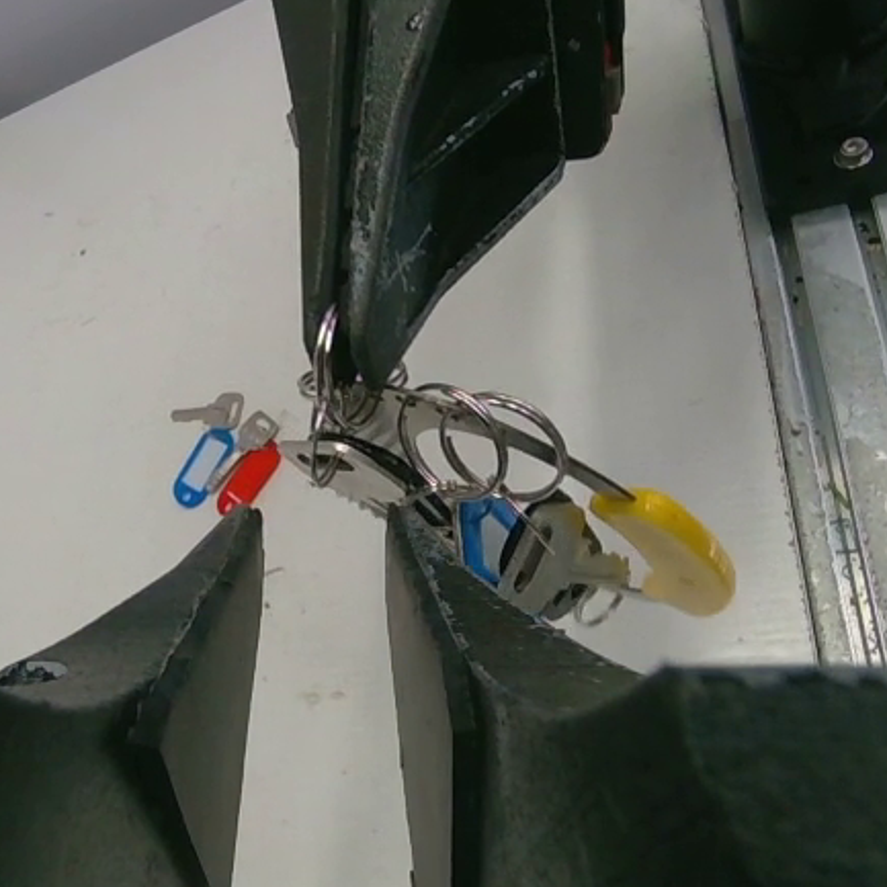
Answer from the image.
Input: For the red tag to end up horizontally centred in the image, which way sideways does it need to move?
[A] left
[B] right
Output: [B] right
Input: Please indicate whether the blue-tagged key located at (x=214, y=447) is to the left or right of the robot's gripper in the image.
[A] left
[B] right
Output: [A] left
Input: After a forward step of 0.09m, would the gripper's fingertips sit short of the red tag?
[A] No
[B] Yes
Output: [B] Yes
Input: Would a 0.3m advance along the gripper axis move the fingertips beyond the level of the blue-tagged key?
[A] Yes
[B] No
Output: [A] Yes
